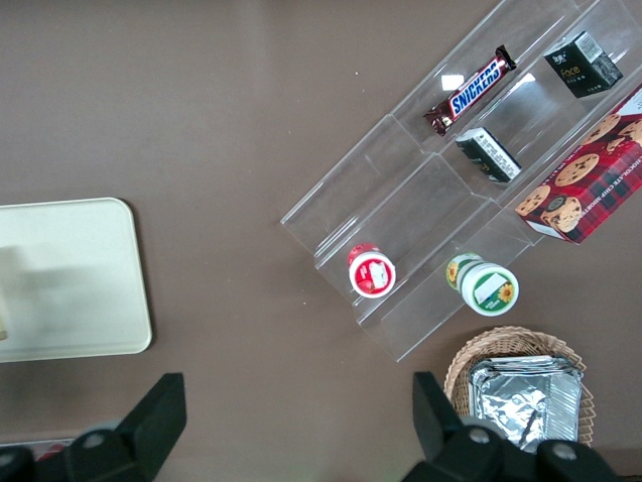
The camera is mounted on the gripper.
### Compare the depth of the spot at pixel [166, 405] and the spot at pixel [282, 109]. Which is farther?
spot at pixel [282, 109]

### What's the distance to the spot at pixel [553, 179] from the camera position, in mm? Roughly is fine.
457

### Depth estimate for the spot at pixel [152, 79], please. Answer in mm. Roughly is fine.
591

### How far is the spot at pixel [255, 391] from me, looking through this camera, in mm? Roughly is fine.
674

